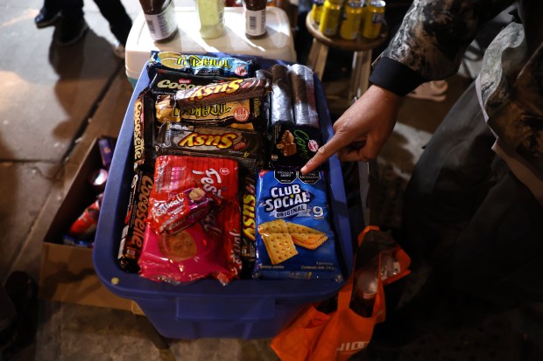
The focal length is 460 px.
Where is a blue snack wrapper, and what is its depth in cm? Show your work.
Position in the image: (293, 227)
Endpoints: (285, 170), (302, 278)
Span in pixels = √((302 − 285)² + (278 − 170)²) = 109 px
True span ≈ 18.5 cm
Depth = focal length × true span ÷ span in pixels = 460 × 18.5 ÷ 109 = 78.1 cm
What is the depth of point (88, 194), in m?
1.271
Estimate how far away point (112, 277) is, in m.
0.725
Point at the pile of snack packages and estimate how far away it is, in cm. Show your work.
Position in the image: (227, 175)
Endpoints: (208, 56), (243, 278)
Span in pixels = √((243 − 208)² + (278 − 56)²) = 225 px
True span ≈ 40.8 cm
Depth = focal length × true span ÷ span in pixels = 460 × 40.8 ÷ 225 = 83.4 cm
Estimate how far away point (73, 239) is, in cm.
115.1
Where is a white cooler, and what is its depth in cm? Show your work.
Position in the image: (218, 45)
Endpoints: (127, 45), (292, 32)
Span in pixels = √((292 − 127)² + (45 − 32)²) = 166 px
True span ≈ 39.1 cm
Depth = focal length × true span ÷ span in pixels = 460 × 39.1 ÷ 166 = 108.3 cm
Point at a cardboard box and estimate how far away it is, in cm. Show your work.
Position in the image: (74, 259)
Endpoints: (74, 302), (95, 140)
Span in pixels = √((95 − 74)² + (302 − 140)²) = 163 px
True span ≈ 41.9 cm
Depth = focal length × true span ÷ span in pixels = 460 × 41.9 ÷ 163 = 118.2 cm
